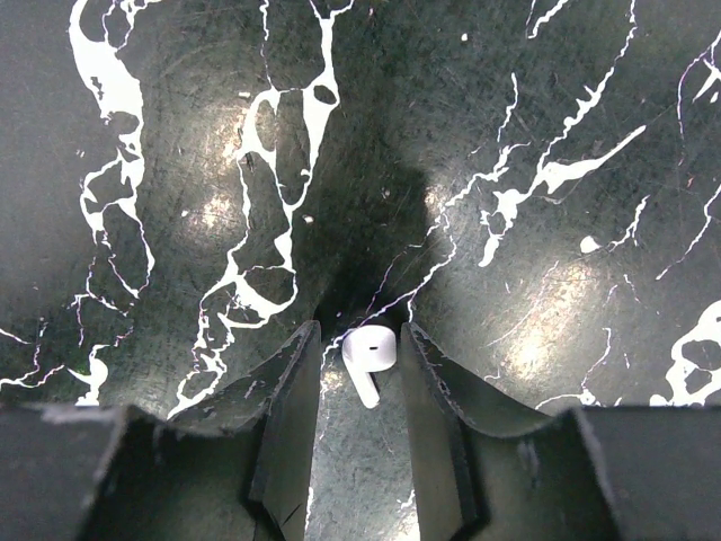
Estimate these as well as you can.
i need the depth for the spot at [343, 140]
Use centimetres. ~13.5 cm
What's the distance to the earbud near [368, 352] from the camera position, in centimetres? ~14.2 cm
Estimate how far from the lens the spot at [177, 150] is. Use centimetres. ~13.5 cm
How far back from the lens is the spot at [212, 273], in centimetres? ~14.6 cm
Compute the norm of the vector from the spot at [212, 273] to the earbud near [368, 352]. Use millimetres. ~58 mm
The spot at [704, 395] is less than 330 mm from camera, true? Yes
